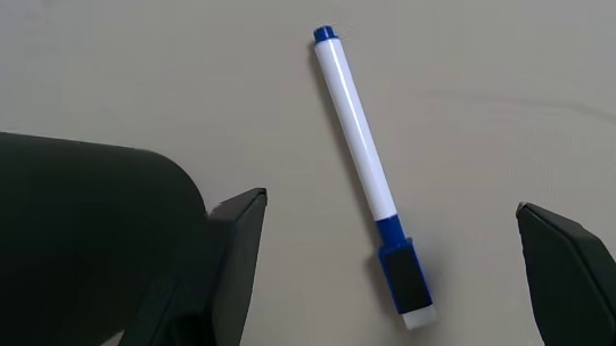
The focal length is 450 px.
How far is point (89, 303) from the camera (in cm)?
11.3
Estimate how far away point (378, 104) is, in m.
0.174
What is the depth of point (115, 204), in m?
0.127
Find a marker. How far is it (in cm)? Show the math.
Pixel: (371, 172)
Edge pixels: (318, 27), (421, 325)
Size in the image = sqrt((421 - 318)^2 + (325 - 27)^2) = 315 px
Physical size ≈ 12.0 cm
Distance from the camera = focal length * physical size / size in the image = 450 * 12.0 / 315 = 17.1 cm
